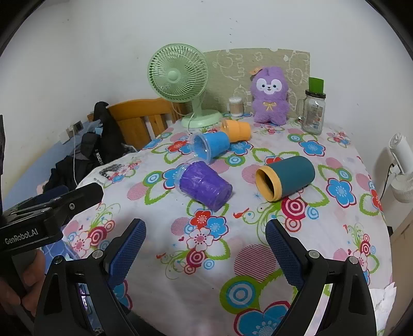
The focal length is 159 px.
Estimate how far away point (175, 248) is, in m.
0.230
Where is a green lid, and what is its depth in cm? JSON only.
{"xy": [316, 85], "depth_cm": 33.2}
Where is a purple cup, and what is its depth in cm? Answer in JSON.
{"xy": [205, 185], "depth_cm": 25.0}
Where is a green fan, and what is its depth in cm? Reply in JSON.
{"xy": [178, 82], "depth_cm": 44.2}
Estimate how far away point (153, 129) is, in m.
0.864
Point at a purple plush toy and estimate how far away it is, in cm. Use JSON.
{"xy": [269, 95], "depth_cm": 45.9}
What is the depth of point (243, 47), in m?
0.449
